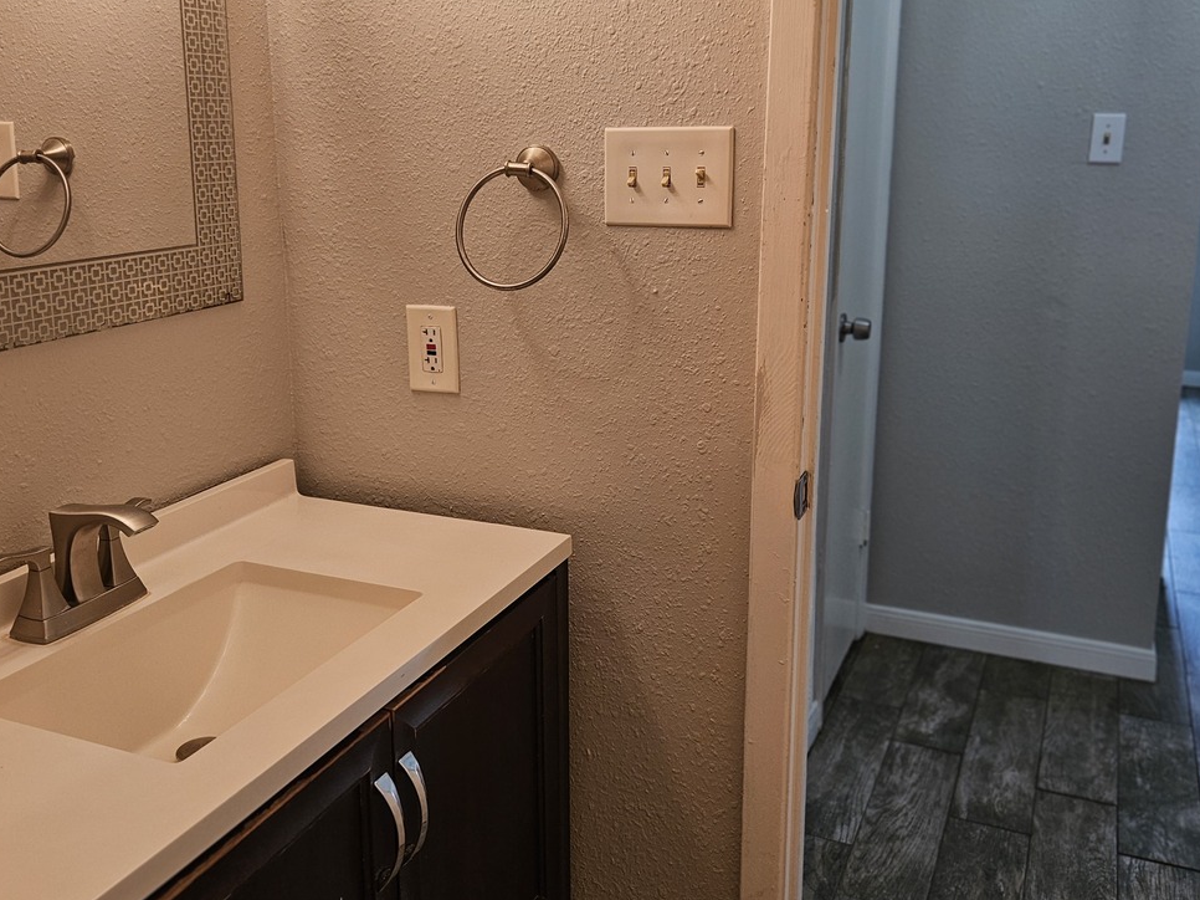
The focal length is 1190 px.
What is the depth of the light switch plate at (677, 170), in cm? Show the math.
Edges: (604, 177), (733, 177)
Actual span: about 16.5 cm
Span in the image = 733 - 604 = 129 px
Distance from the camera = focal length * actual span / span in the image = 1190 * 16.5 / 129 = 152.2 cm
